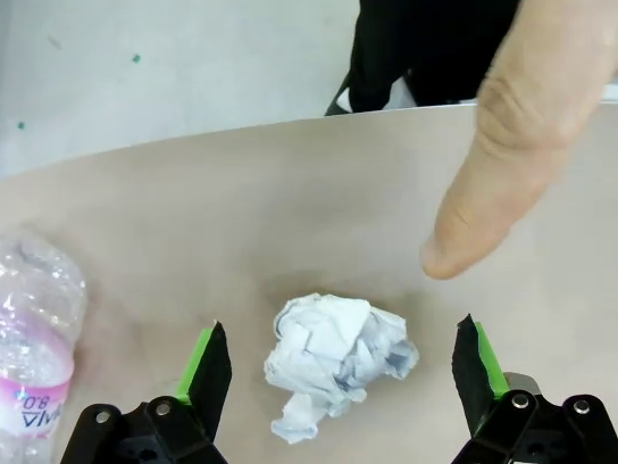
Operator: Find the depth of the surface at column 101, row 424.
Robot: 3.5 inches
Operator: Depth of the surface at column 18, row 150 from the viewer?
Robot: 39.3 inches
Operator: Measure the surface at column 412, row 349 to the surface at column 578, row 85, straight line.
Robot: 4.6 inches
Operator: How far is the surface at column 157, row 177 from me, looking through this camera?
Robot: 6.5 inches
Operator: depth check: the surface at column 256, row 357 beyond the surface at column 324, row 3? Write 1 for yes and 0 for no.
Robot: 0
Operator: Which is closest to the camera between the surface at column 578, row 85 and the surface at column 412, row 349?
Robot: the surface at column 578, row 85
